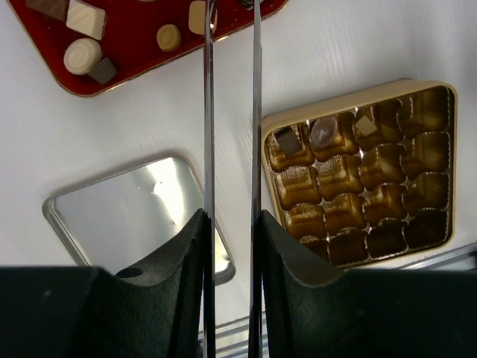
<question>For the quickest grab of the white square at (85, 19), should the gripper parked at the left or right edge of the picture be used?
a. left b. right</question>
<answer>a.</answer>
<question>If the white square were knocked straight sideways toward the closer of the photo's left and right edges, which edge would it head for, left or right?
a. left b. right</question>
<answer>a.</answer>
